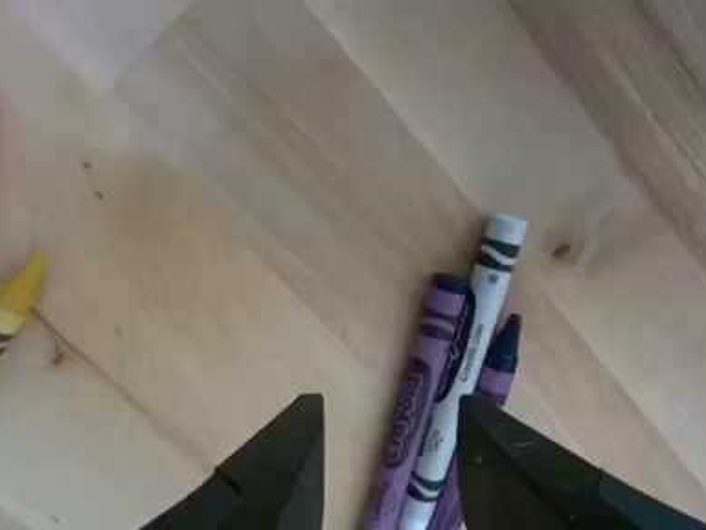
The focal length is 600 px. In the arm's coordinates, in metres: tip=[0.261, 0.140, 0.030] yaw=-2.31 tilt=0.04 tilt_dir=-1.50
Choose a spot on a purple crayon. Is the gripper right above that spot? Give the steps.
Purple crayon: at (442, 339)
Going straight down, the gripper lands at: (384, 354)
Error right in the image ≈ 0.012 m
Error up in the image ≈ 0.007 m
Image right, in the arm's axes = (cos(yaw), sin(yaw)) = (cos(-2.31), sin(-2.31)) = (-0.674, -0.739)
Image up, in the arm's axes = (-sin(yaw), cos(yaw)) = (0.739, -0.674)
Move = error right · image right + error up · image up = 0.012 · (-0.674, -0.739) + 0.007 · (0.739, -0.674) = (-0.003, -0.014) m
New position = tip + move = (0.261, 0.140) + (-0.003, -0.014) = (0.258, 0.126) m
Length of the move = √((-0.003)² + (-0.014)²) = 0.014 m
Lined up (within 0.02 m)? 0.014 < 0.02, so yes
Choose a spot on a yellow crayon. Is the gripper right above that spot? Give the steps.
Yellow crayon: at (0, 321)
Going straight down, the gripper lands at: (384, 354)
Error right in the image ≈ -0.084 m
Error up in the image ≈ 0.014 m
Image right, in the arm's axes = (cos(yaw), sin(yaw)) = (cos(-2.31), sin(-2.31)) = (-0.674, -0.739)
Image up, in the arm's axes = (-sin(yaw), cos(yaw)) = (0.739, -0.674)
Move = error right · image right + error up · image up = -0.084 · (-0.674, -0.739) + 0.014 · (0.739, -0.674) = (0.067, 0.053) m
New position = tip + move = (0.261, 0.140) + (0.067, 0.053) = (0.328, 0.193) m
Length of the move = √(0.067² + 0.053²) = 0.085 m
Lined up (within 0.02 m)? 0.085 ≥ 0.02, so no
